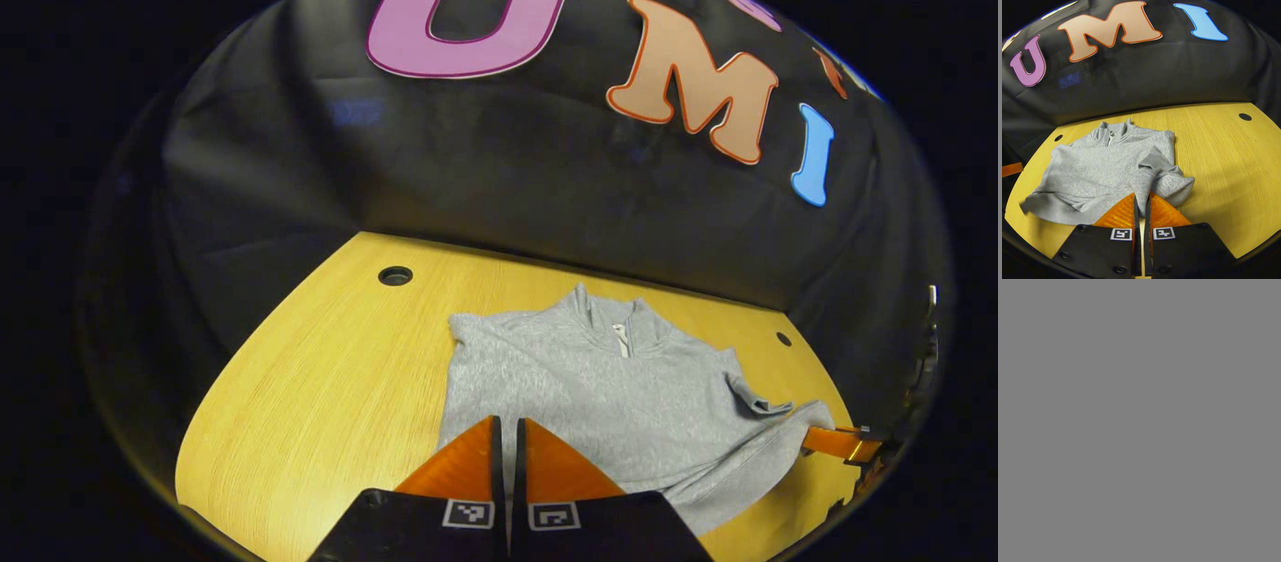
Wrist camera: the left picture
From the camera's point of view, which is nearer: the point at (283,360) or the point at (301,403)?
A) the point at (283,360)
B) the point at (301,403)
B) the point at (301,403)
Measure the straight-line distance from the point at (273,376) to the yellow wooden table at (338,394).
A) 89 millimetres
B) 137 millimetres
A) 89 millimetres
Which is farther out, the yellow wooden table at (338,394) or the point at (535,152)?
A) the point at (535,152)
B) the yellow wooden table at (338,394)
A) the point at (535,152)
